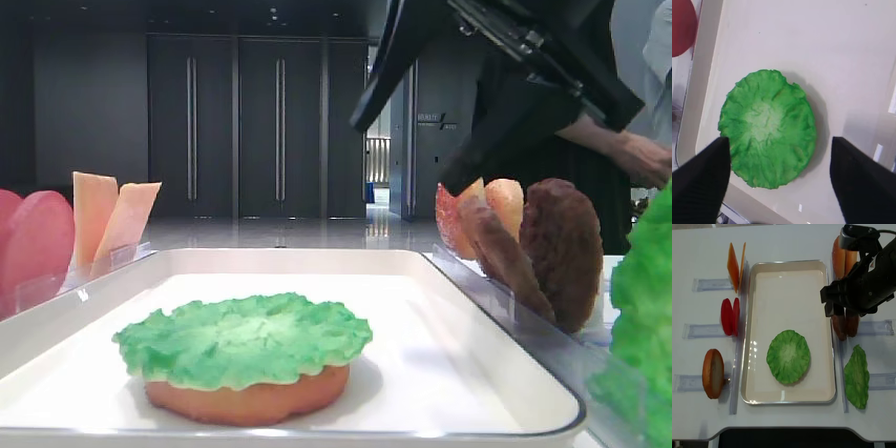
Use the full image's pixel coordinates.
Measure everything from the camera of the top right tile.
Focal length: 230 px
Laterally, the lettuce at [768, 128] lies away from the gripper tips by 0.5 inches to the left.
